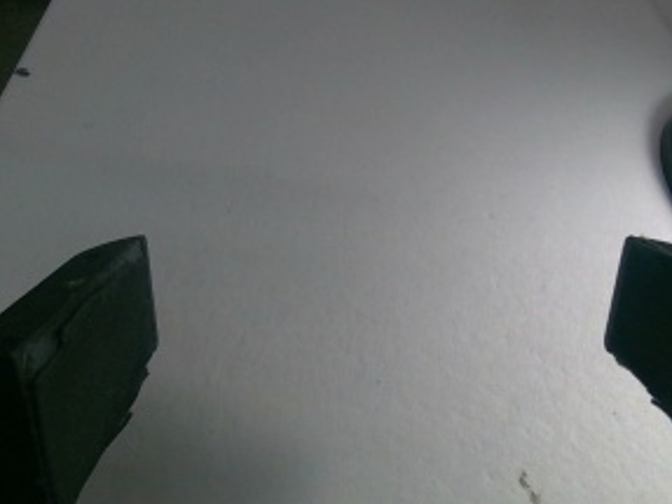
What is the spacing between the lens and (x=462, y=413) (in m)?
0.13

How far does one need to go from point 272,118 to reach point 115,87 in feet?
0.17

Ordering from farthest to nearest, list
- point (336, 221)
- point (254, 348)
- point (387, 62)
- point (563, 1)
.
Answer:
1. point (563, 1)
2. point (387, 62)
3. point (336, 221)
4. point (254, 348)

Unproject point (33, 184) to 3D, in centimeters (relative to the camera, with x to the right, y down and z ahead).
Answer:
(-8.4, -1.9, 13.9)

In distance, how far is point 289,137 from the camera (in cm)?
17.1

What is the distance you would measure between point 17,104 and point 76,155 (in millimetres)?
29

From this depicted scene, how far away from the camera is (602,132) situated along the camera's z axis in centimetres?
21.6

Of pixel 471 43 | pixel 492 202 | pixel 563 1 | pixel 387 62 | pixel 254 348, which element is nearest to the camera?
pixel 254 348

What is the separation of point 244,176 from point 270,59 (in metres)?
0.06

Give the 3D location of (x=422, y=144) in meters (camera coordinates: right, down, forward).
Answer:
(0.031, -0.039, 0.185)

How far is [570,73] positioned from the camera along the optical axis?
0.24m

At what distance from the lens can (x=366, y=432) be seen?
123 mm

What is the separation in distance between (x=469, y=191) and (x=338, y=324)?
7.3cm

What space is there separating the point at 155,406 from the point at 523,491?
0.09m

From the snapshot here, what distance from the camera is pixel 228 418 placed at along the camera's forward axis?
0.12 metres

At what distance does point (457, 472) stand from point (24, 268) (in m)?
0.12

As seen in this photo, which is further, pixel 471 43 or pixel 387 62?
pixel 471 43

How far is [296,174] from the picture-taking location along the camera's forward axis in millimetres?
162

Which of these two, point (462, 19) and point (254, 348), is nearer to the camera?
point (254, 348)

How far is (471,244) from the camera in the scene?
0.536ft

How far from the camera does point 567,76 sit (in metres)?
0.23

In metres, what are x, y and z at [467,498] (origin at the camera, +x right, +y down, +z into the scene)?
(0.031, 0.058, 0.120)

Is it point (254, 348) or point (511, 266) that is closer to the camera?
point (254, 348)
